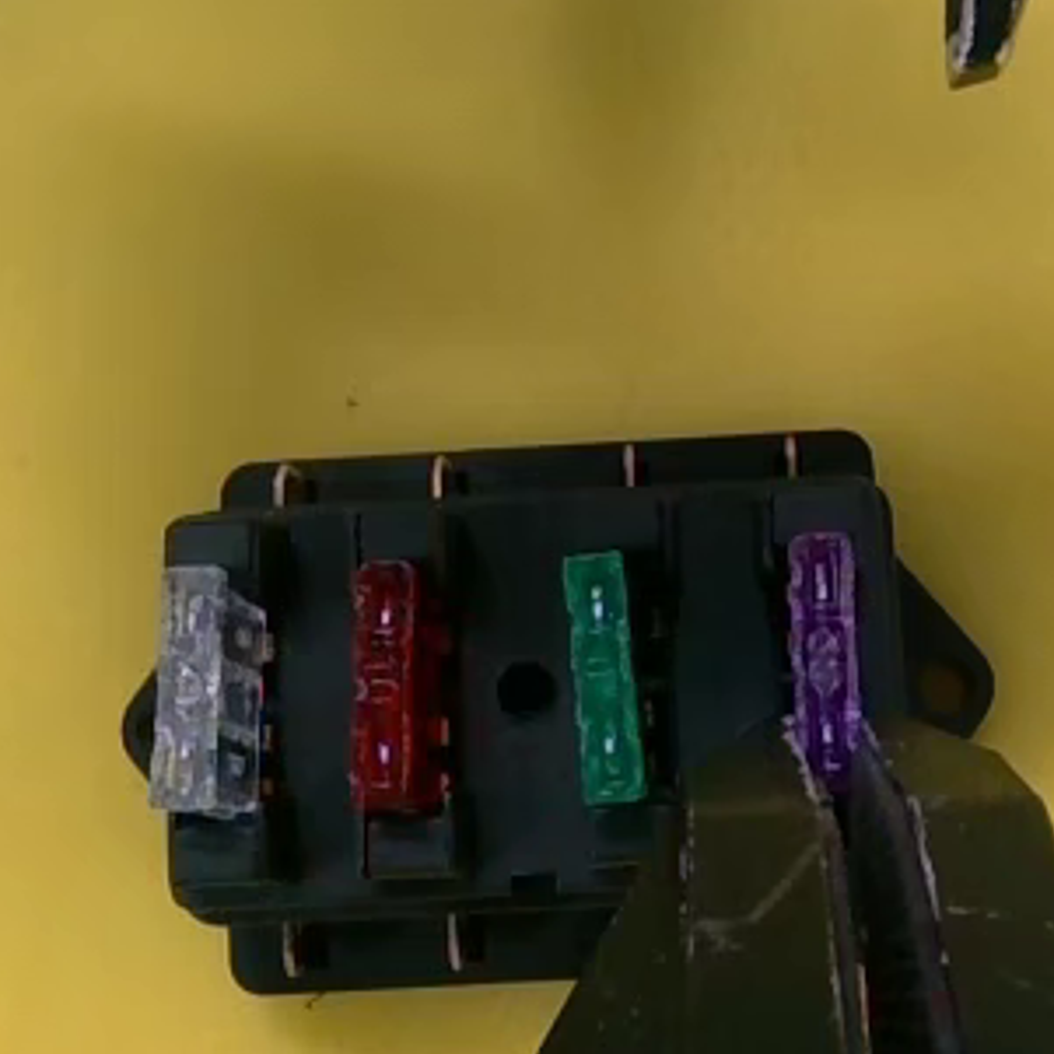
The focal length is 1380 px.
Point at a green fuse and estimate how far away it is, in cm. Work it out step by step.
Position in the image: (600, 677)
Opposite edges: (593, 556), (616, 803)
Span in the image = sqrt((616 - 593)^2 + (803 - 556)^2) = 248 px
True span ≈ 2.0 cm
Distance from the camera = focal length * true span / span in the image = 1380 * 2.0 / 248 = 11.1 cm
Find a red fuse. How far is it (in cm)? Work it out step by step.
Position in the image: (397, 688)
Opposite edges: (400, 562), (400, 814)
Span in the image = 814 - 562 = 252 px
True span ≈ 2.0 cm
Distance from the camera = focal length * true span / span in the image = 1380 * 2.0 / 252 = 11.0 cm
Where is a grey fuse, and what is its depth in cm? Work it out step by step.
Position in the image: (204, 691)
Opposite edges: (201, 813), (216, 569)
Span in the image = sqrt((216 - 201)^2 + (813 - 569)^2) = 244 px
True span ≈ 1.9 cm
Distance from the camera = focal length * true span / span in the image = 1380 * 1.9 / 244 = 10.7 cm
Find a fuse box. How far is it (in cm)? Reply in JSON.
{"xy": [534, 709], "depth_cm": 11.8}
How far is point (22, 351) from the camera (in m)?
0.141
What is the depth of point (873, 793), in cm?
8.8
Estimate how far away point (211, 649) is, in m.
0.109
